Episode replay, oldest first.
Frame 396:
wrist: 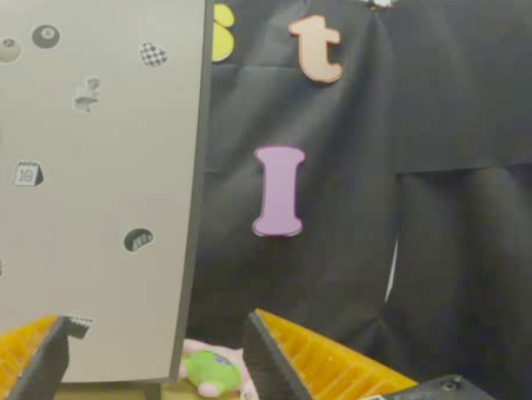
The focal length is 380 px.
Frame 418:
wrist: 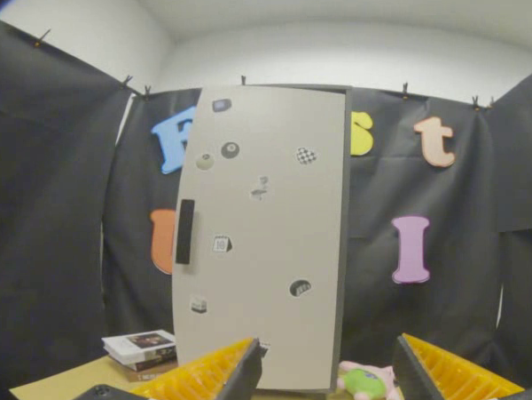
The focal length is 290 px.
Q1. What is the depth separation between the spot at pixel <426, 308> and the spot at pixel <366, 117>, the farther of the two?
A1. 261 mm.

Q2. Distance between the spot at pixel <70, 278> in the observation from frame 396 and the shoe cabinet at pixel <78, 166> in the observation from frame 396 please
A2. 173 mm.

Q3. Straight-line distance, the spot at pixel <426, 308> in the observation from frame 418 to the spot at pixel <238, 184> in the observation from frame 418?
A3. 952 mm.

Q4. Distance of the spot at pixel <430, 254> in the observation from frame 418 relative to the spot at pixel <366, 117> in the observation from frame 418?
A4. 747 mm.

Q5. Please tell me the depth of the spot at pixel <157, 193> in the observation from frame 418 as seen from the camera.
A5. 1235 mm.

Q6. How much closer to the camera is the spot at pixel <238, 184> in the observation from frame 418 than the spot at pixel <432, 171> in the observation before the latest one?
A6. 587 mm.

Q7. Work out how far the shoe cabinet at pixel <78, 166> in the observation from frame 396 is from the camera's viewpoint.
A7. 448 mm.

